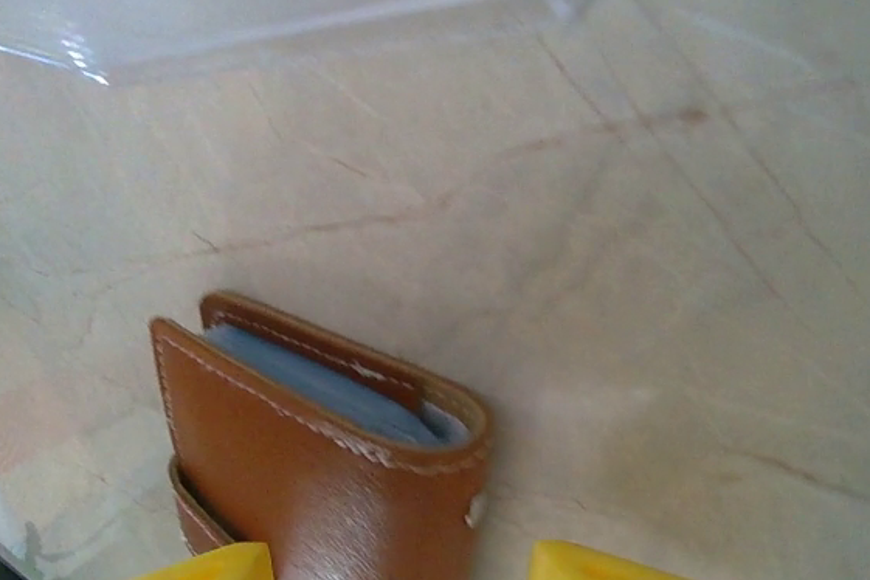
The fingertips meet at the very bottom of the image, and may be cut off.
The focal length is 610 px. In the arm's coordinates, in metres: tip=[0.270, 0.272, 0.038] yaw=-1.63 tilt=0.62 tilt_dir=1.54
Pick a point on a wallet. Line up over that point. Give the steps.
Wallet: pixel (327, 450)
Spot straight below the gripper: (421, 546)
Offset right in the image ≈ -0.017 m
Offset up in the image ≈ 0.013 m
Image right, in the arm's axes = (cos(yaw), sin(yaw)) = (cos(-1.63), sin(-1.63)) = (-0.059, -0.998)
Image up, in the arm's axes = (-sin(yaw), cos(yaw)) = (0.998, -0.059)
Move = offset right × image right + offset up × image up = -0.017 × (-0.059, -0.998) + 0.013 × (0.998, -0.059) = (0.014, 0.016) m
Goal = tip + move = (0.270, 0.272) + (0.014, 0.016) = (0.284, 0.288) m
Length of the move = √(0.014² + 0.016²) = 0.021 m
Lined up already (within 0.02 m)? 0.021 ≥ 0.02, so no
